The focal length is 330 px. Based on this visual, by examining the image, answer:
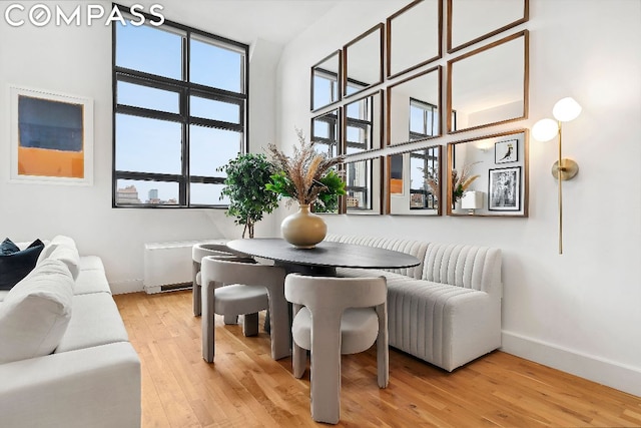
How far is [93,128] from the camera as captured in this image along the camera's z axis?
4141 millimetres

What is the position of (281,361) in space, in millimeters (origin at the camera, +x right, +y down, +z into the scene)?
(-279, 1066, 2371)

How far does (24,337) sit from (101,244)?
3487 millimetres

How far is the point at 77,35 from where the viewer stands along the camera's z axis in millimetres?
4062

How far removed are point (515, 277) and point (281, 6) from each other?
4.28 meters

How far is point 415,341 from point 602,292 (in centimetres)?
125

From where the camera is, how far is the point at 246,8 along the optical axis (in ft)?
14.6

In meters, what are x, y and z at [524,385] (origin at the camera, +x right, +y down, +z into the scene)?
(1.29, 1.09, 2.08)

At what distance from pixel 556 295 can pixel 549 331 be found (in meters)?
0.27

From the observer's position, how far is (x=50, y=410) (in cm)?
111

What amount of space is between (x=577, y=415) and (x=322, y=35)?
4820 mm

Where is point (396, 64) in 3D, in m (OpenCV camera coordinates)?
(0.82, -1.62, 3.56)

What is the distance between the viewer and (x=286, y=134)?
5430 millimetres

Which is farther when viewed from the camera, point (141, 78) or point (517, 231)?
point (141, 78)

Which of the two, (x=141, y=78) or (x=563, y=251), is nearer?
(x=563, y=251)

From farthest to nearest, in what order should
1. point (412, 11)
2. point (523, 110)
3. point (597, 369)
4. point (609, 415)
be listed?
1. point (412, 11)
2. point (523, 110)
3. point (597, 369)
4. point (609, 415)

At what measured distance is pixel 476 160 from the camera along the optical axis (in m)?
2.84

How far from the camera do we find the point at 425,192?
328cm

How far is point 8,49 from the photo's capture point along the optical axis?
3.70 m

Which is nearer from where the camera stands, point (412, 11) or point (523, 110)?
point (523, 110)

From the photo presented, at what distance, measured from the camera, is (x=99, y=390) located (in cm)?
119

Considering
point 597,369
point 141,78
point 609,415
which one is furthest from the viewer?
point 141,78

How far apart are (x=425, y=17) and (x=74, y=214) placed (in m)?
4.58
